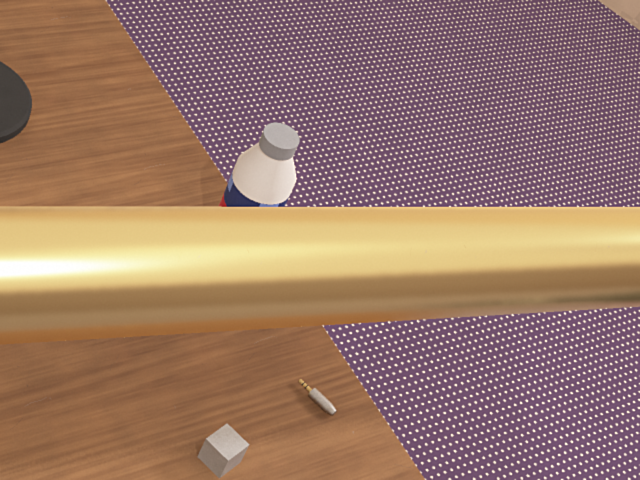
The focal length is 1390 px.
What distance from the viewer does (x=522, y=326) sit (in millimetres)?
2515

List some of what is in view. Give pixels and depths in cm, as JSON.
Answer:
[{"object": "plug", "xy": [319, 399], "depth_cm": 109.4}]

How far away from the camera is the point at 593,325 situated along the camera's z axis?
8.468 feet

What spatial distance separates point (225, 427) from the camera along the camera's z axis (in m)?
1.025

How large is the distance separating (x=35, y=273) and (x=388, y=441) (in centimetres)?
64.1

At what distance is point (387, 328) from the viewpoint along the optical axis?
2.398m

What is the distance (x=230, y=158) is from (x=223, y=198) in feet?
4.660

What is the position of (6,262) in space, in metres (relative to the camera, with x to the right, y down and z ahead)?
(-0.111, 0.008, 0.490)

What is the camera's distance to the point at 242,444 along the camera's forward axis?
3.345ft

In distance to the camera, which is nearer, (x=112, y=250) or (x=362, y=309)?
(x=112, y=250)

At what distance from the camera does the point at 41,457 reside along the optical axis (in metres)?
0.983

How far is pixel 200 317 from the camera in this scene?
543 millimetres

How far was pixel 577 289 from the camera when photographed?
0.659 metres

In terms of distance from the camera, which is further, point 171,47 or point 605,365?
point 171,47

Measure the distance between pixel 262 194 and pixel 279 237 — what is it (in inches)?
21.92

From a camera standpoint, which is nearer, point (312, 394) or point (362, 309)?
point (362, 309)

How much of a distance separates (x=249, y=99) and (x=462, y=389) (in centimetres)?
73.1

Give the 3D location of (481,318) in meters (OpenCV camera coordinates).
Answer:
(0.290, 0.141, 2.494)
